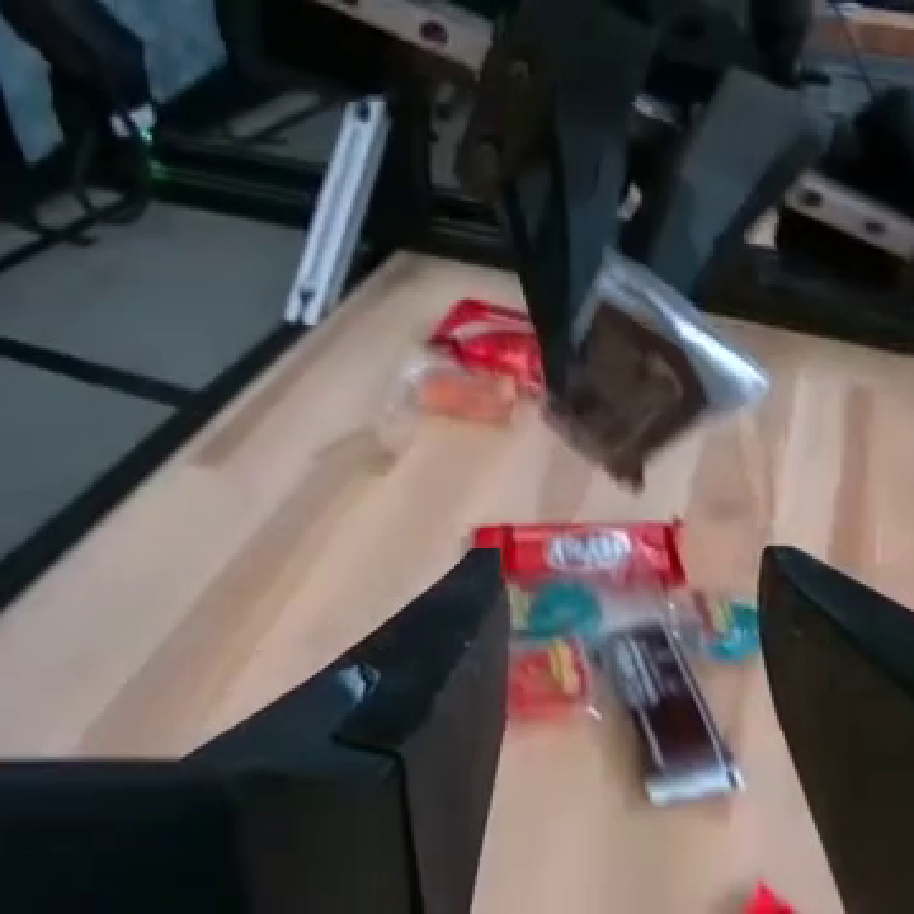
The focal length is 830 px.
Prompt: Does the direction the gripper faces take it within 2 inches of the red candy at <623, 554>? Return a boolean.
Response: False

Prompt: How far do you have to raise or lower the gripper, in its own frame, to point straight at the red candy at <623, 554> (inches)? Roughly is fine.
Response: Down: 4 inches.

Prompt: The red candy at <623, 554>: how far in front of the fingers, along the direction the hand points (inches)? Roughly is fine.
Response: 8 inches.

